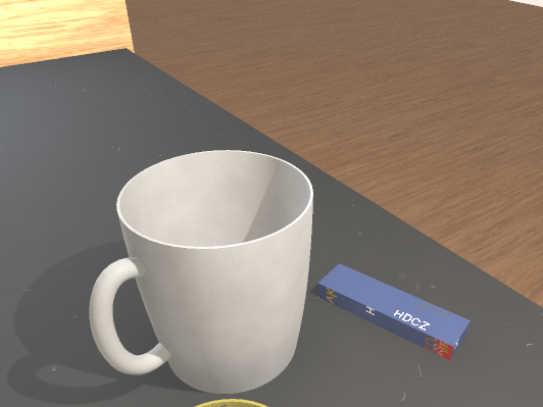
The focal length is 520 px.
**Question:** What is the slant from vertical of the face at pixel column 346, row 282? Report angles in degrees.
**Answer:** 90°.

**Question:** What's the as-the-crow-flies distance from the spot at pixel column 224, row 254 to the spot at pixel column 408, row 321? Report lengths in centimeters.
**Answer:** 14.4 centimeters.

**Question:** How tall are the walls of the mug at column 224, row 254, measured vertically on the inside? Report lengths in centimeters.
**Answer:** 10.4 centimeters.

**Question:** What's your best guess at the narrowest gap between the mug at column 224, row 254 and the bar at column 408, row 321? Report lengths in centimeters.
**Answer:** 2.6 centimeters.

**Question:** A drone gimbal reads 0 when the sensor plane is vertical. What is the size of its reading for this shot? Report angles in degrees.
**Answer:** 31°.

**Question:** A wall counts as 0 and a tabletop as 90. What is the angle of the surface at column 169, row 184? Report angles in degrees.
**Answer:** 1°.

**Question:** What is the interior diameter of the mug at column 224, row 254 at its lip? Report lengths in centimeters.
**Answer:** 9.3 centimeters.

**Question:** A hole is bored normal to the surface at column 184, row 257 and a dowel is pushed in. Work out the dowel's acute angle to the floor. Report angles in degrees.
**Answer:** 0°.

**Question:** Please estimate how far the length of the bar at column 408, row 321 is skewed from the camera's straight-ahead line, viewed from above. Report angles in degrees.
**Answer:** 50°.

